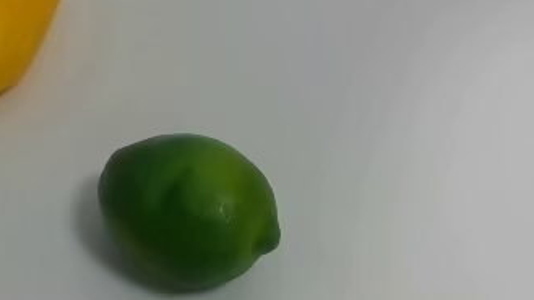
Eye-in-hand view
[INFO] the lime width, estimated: 2.9 inches
